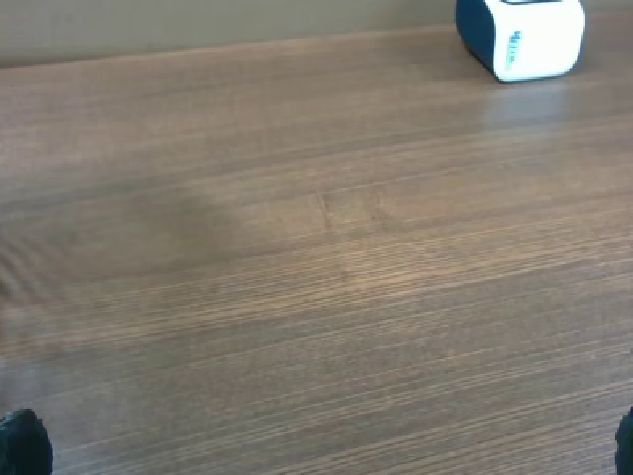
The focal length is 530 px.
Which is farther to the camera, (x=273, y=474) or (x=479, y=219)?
(x=479, y=219)

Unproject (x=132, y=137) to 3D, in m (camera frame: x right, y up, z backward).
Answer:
(-0.148, 0.081, -0.435)

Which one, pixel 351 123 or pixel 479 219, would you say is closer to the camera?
pixel 479 219

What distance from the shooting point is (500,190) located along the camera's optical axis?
363 millimetres

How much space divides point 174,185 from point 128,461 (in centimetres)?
20.4

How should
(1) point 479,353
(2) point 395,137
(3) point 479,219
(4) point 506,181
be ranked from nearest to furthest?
(1) point 479,353 → (3) point 479,219 → (4) point 506,181 → (2) point 395,137

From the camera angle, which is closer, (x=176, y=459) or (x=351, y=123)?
(x=176, y=459)

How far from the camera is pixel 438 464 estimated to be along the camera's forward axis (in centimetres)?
22.3

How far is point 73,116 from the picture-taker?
1.529ft

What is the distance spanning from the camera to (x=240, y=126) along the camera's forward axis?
17.37 inches

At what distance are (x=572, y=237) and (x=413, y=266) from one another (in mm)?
108

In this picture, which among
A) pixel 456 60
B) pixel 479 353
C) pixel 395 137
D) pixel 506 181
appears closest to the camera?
pixel 479 353

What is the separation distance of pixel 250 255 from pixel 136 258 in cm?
7.1

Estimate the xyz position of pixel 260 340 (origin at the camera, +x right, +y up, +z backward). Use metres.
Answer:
(-0.029, -0.055, -0.278)

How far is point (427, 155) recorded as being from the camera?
399mm

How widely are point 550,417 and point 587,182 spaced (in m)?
0.198

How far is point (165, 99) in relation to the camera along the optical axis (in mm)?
482

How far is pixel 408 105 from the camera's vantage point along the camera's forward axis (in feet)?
1.500

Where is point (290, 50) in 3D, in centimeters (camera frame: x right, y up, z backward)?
(-2.6, 19.3, -54.8)

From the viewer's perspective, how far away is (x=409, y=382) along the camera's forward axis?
0.254m

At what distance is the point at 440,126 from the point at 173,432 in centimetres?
31.0

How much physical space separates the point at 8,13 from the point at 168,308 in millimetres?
403

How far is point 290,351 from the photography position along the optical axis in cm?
27.1
